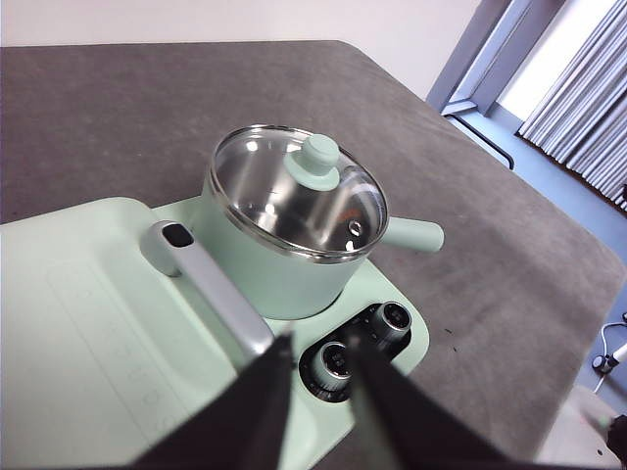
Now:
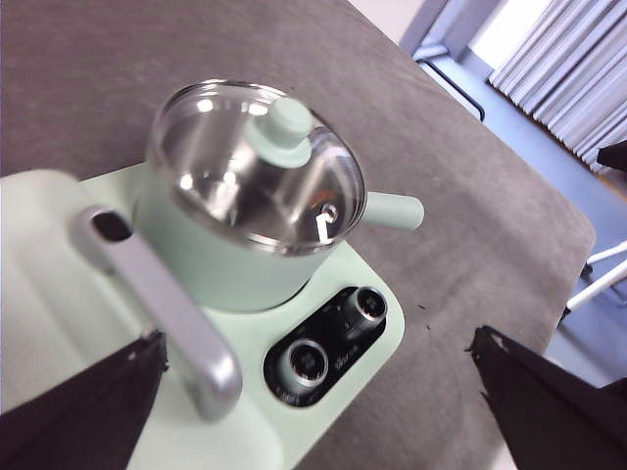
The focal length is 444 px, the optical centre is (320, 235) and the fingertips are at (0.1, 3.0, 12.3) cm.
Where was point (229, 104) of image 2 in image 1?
[271, 145]
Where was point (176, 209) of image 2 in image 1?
[229, 223]
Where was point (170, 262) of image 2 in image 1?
[223, 272]
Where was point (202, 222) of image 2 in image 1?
[250, 234]
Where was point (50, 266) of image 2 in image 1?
[127, 269]
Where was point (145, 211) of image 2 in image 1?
[201, 232]
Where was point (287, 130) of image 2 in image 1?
[319, 159]
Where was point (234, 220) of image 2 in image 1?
[275, 235]
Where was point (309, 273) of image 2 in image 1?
[340, 285]
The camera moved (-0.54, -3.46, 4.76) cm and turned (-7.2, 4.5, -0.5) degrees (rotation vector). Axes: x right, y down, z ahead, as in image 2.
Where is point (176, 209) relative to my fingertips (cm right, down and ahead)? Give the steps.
Same point in image 1: (229, 223)
Lens distortion: small
Corrected for the turn = (229, 223) rotated by (7.2, -4.5, 0.5) degrees = (191, 165)
Shift in y = 165 − 209 = -44 px
Pixels from centre = 165 − 235 = -70 px
Depth = (focal length × move down − pixels from centre × move ahead) ÷ shift = (444 × (-3.46) − (-70) × 4.76) ÷ (-44) = (-1536.24 − (-333.2)) ÷ (-44) = -1203.04 ÷ (-44) = 27.3 cm
Right of the camera = (x − centre x) × depth ÷ focal length = (176 − 320) × 27.3 ÷ 444 = -8.9 cm
Down from the camera = (y − centre y) × depth ÷ focal length = (209 − 235) × 27.3 ÷ 444 = -1.6 cm
Offset = (right, down, depth) − fingertips = (-8.9, -1.6, 27.3) − (0.1, 3.0, 12.3) = (-9.0, -4.6, 15.0) cm
If I closed now, would that point be between the fingertips? no
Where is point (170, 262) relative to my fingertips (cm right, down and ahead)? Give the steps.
Same point in image 1: (223, 272)
Lens distortion: small
Corrected for the turn = (223, 272) rotated by (7.2, -4.5, 0.5) degrees = (186, 215)
Shift in y = 215 − 262 = -47 px
Pixels from centre = 215 − 235 = -20 px
Depth = (focal length × move down − pixels from centre × move ahead) ÷ shift = (444 × (-3.46) − (-20) × 4.76) ÷ (-47) = (-1536.24 − (-95.2)) ÷ (-47) = -1441.04 ÷ (-47) = 30.7 cm
Right of the camera = (x − centre x) × depth ÷ focal length = (170 − 320) × 30.7 ÷ 444 = -10.4 cm
Down from the camera = (y − centre y) × depth ÷ focal length = (262 − 235) × 30.7 ÷ 444 = 1.9 cm
Offset = (right, down, depth) − fingertips = (-10.4, 1.9, 30.7) − (0.1, 3.0, 12.3) = (-10.5, -1.1, 18.4) cm
If I closed now, would that point be between the fingertips? no
